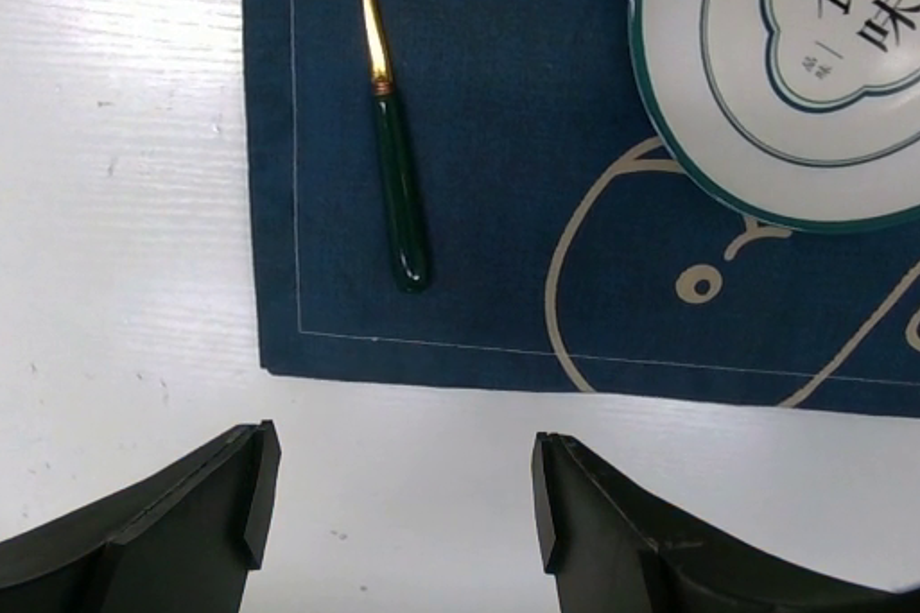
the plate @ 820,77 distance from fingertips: 0.24 metres
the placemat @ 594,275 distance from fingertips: 0.19 metres
